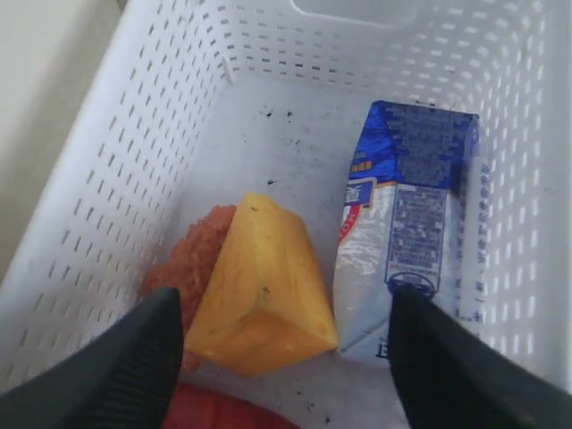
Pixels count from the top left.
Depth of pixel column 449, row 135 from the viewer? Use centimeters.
17.1 centimeters
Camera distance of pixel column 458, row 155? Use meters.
0.167 meters
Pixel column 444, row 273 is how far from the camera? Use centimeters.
15.3 centimeters
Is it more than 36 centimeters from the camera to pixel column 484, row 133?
nope
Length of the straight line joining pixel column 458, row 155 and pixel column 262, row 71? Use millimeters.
116 millimeters
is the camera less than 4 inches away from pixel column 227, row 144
nope
